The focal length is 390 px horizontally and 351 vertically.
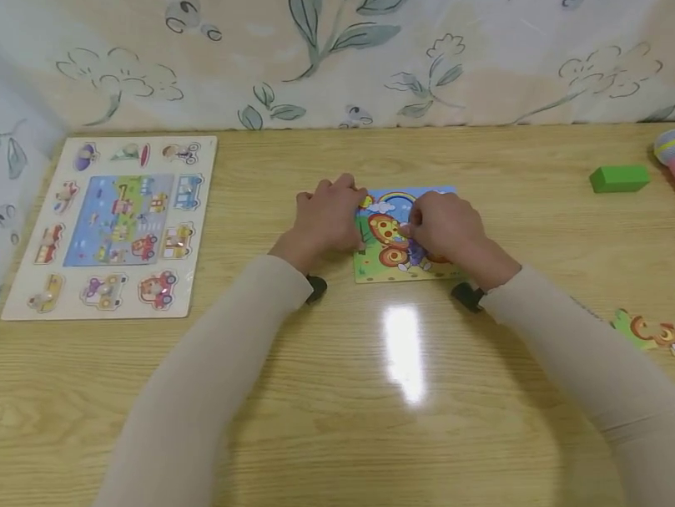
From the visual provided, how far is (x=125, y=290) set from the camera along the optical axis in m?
0.51

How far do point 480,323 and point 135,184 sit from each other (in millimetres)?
505

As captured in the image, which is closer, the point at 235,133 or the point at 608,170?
the point at 608,170

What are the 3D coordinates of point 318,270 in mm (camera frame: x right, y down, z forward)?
(-23, 23, 504)

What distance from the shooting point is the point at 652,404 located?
29.8 centimetres

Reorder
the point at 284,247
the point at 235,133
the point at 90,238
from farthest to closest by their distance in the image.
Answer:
the point at 235,133
the point at 90,238
the point at 284,247

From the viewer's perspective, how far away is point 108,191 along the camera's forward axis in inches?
22.18

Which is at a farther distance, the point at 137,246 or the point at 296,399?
the point at 137,246

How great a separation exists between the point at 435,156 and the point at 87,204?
49.2cm

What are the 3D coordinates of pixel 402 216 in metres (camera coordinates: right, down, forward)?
(0.089, -0.055, 0.524)

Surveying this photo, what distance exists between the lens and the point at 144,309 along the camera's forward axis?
19.50 inches

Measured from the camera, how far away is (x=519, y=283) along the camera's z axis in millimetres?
365

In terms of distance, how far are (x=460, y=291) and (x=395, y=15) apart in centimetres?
34.5

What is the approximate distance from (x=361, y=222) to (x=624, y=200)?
0.37 m

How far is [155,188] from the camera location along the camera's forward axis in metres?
0.56

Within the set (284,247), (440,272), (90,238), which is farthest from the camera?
(90,238)

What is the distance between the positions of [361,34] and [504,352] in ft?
1.42

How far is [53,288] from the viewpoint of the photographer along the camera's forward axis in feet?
1.68

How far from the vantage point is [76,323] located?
498mm

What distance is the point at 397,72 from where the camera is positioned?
1.574 feet

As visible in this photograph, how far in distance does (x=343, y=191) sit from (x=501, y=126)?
305mm

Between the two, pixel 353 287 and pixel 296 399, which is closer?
pixel 296 399

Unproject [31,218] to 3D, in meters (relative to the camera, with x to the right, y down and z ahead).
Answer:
(-0.412, -0.053, 0.559)
